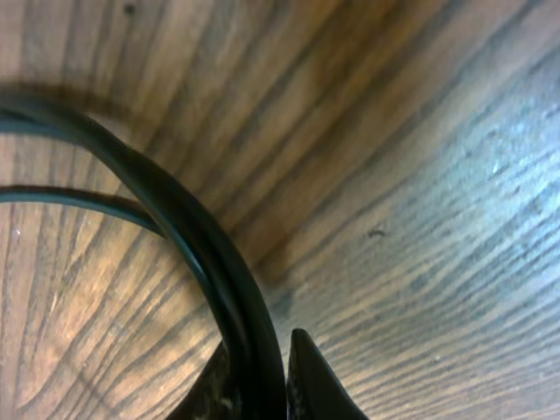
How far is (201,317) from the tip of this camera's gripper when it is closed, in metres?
0.03

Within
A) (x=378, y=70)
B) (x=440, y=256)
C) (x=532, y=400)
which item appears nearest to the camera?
(x=378, y=70)

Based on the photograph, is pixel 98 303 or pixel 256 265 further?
pixel 98 303

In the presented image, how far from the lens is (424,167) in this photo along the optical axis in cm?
7.1

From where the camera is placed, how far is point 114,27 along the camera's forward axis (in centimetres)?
6.7

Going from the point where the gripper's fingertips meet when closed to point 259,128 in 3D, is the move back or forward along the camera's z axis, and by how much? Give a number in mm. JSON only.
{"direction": "back", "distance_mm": 22}

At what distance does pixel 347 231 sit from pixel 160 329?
7.2 centimetres

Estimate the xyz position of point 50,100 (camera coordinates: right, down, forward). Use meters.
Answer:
(-0.048, -0.023, 0.078)

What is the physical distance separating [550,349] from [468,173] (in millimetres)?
57

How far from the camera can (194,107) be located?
0.07 metres

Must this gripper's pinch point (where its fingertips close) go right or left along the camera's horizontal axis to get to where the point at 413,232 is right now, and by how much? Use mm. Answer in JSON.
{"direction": "right", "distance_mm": 29}

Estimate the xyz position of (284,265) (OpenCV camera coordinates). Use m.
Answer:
(0.001, 0.014, 0.093)

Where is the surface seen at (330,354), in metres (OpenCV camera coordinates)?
(0.015, 0.042, 0.111)

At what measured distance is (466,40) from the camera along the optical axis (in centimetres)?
5.8

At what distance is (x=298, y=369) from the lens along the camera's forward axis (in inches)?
2.85

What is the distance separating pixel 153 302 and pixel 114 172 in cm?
5.0

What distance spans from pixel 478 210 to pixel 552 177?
0.53 inches

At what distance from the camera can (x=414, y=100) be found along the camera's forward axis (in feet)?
0.21

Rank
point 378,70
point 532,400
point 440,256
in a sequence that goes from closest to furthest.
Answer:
point 378,70 < point 440,256 < point 532,400

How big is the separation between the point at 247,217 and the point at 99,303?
0.212 feet

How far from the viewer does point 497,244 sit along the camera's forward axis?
7.9 centimetres

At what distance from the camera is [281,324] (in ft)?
0.35

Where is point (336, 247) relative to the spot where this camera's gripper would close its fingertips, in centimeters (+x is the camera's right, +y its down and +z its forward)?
(1.4, -2.6, -0.8)

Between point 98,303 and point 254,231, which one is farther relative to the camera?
point 98,303

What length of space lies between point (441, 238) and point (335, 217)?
2.3 cm

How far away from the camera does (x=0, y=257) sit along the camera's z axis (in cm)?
11.3

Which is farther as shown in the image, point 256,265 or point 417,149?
point 256,265
